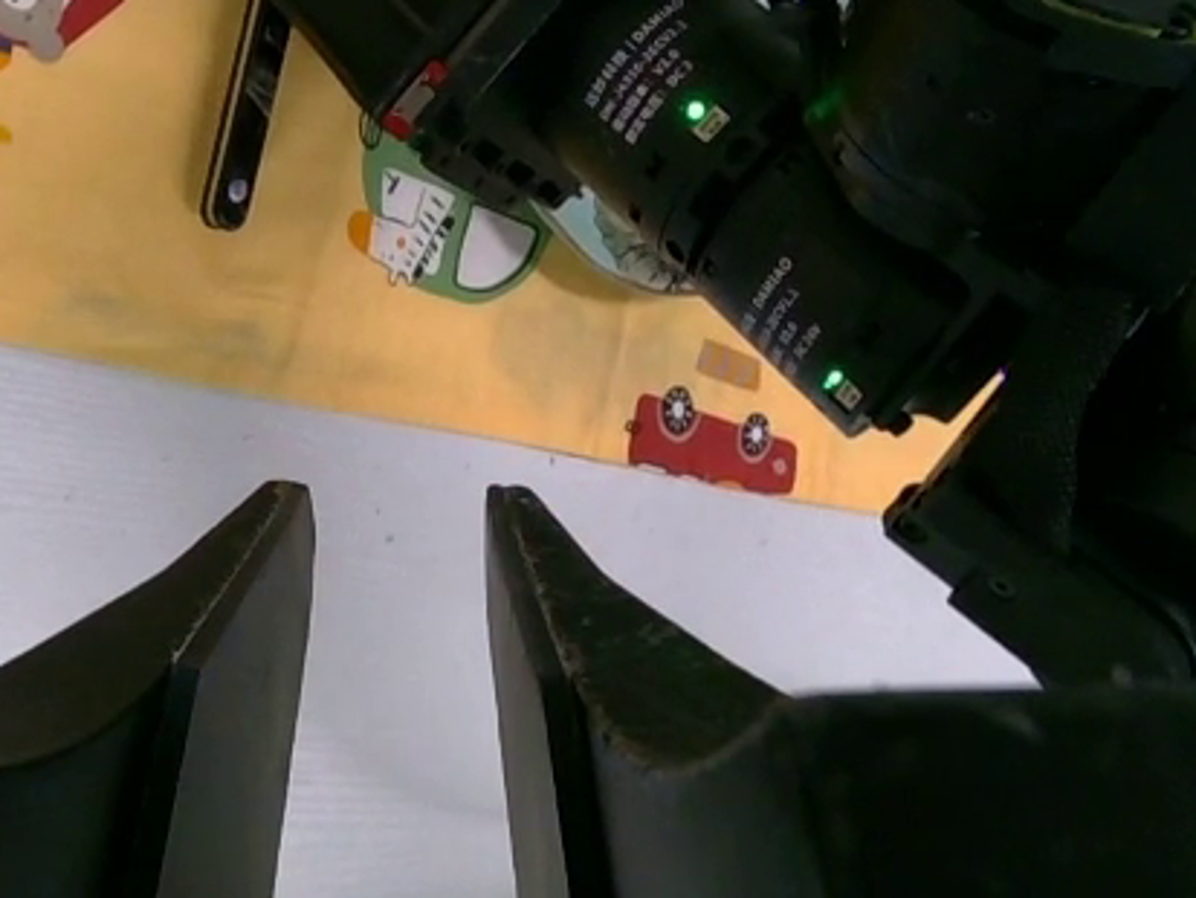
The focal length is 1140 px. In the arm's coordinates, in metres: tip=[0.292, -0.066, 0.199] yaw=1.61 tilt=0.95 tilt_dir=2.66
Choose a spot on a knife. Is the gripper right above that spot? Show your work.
Knife: at (238, 149)
Where the gripper would land: (17, 381)
Gap right in the image ≈ 0.062 m
Gap up in the image ≈ 0.064 m
Image right, in the arm's axes = (cos(yaw), sin(yaw)) = (cos(1.61), sin(1.61)) = (-0.039, 0.999)
Image up, in the arm's axes = (-sin(yaw), cos(yaw)) = (-0.999, -0.039)
Move = gap right × image right + gap up × image up = 0.062 × (-0.039, 0.999) + 0.064 × (-0.999, -0.039) = (-0.066, 0.059) m
Target = tip + move = (0.292, -0.066) + (-0.066, 0.059) = (0.226, -0.007) m
Length of the move = √((-0.066)² + 0.059²) = 0.089 m
Lined up (within 0.02 m)? 0.089 ≥ 0.02, so no
